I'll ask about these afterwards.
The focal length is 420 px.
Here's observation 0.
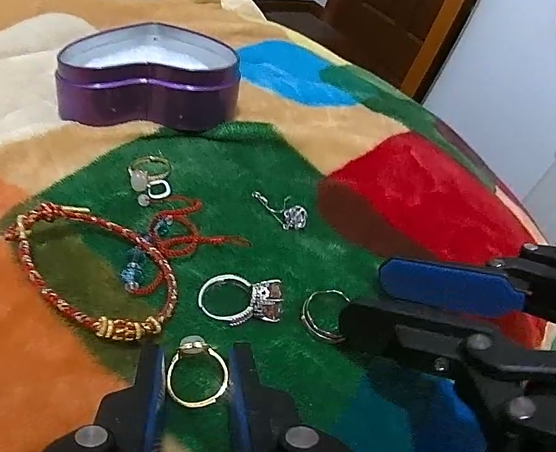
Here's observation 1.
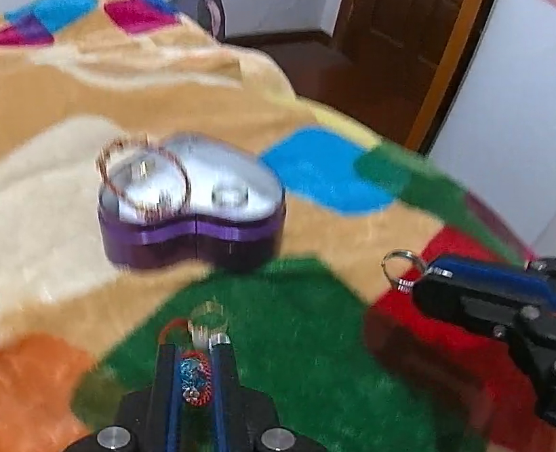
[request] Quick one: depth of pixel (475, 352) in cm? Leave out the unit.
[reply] 21.2
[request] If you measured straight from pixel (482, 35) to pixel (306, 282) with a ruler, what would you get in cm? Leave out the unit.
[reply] 112.0
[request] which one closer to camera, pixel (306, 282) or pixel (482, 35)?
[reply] pixel (306, 282)
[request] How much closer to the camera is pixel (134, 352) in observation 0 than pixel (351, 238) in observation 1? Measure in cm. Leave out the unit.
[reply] 13.5
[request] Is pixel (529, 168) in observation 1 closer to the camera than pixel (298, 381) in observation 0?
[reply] No
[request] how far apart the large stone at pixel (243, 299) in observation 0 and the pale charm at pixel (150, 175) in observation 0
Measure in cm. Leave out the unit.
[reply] 7.5
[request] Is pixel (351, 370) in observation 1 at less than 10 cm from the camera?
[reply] No
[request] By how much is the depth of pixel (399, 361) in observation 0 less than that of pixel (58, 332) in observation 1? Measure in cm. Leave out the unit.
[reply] 5.1
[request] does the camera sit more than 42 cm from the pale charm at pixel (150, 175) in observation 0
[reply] No
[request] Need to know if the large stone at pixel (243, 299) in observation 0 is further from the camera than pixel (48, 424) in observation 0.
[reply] Yes
